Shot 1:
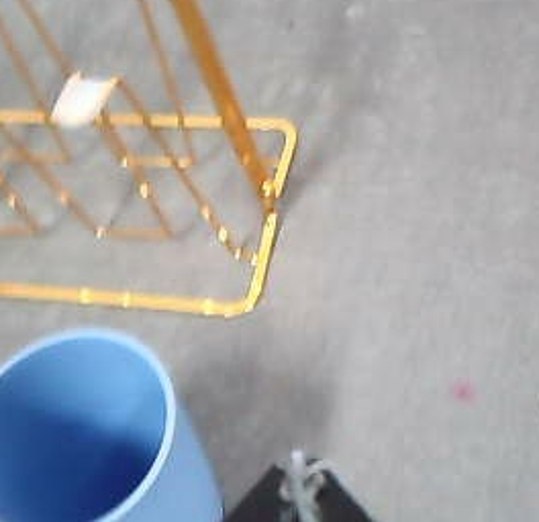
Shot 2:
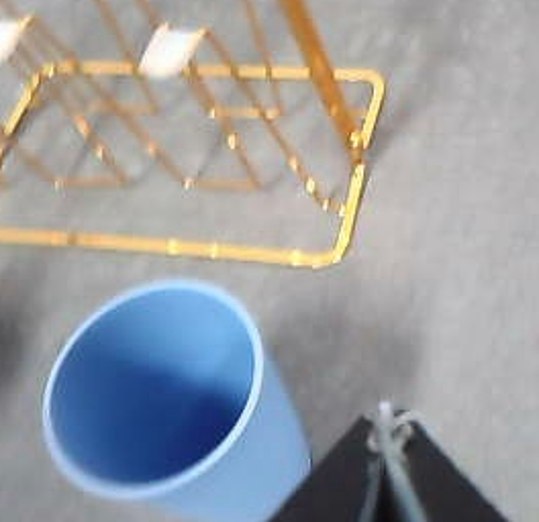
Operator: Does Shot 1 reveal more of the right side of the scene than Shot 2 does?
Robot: Yes
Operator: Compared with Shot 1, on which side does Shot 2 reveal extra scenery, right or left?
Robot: Left
